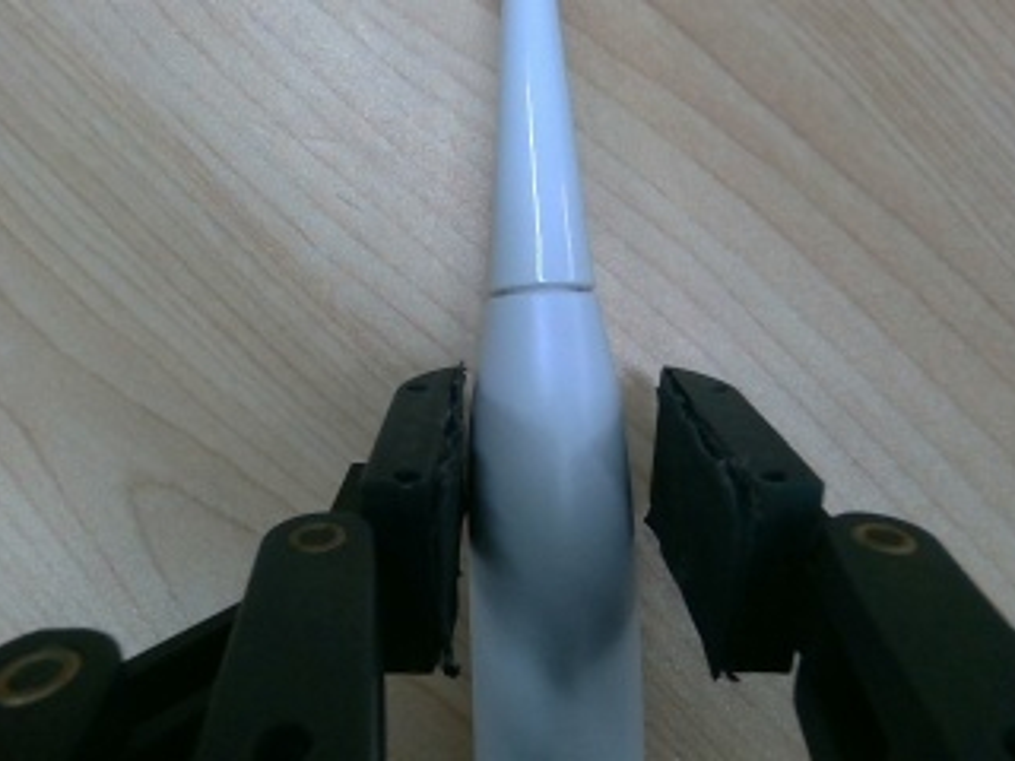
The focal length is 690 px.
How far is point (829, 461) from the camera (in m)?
0.116
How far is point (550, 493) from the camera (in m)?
0.084
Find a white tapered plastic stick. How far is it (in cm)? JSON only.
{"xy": [540, 204], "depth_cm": 8.6}
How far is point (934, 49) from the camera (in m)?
0.117
